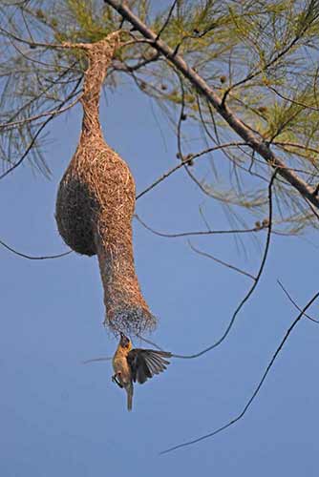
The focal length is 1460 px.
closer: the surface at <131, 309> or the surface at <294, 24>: the surface at <131, 309>
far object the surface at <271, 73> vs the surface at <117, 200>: the surface at <271, 73>
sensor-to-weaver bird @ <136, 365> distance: 9 ft
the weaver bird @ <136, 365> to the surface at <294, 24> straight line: 3 ft
